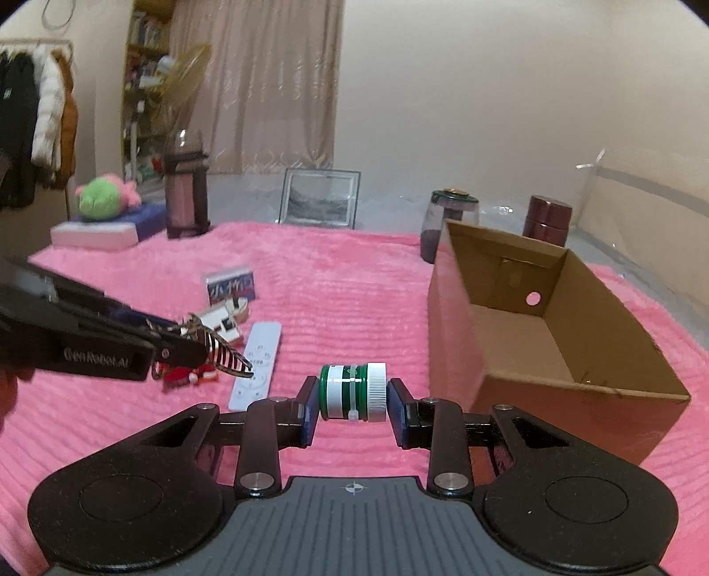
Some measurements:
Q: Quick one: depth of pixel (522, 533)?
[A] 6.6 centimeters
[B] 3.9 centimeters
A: B
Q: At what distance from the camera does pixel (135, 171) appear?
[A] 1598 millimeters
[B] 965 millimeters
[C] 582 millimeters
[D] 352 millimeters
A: A
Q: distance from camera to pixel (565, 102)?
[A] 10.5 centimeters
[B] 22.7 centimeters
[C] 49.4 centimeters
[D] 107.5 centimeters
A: D
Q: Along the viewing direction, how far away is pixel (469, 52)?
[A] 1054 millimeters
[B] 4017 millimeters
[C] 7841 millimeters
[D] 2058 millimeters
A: A
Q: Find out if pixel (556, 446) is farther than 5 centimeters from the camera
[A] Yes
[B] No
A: A
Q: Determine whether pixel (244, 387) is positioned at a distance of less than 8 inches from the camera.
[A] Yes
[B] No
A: B
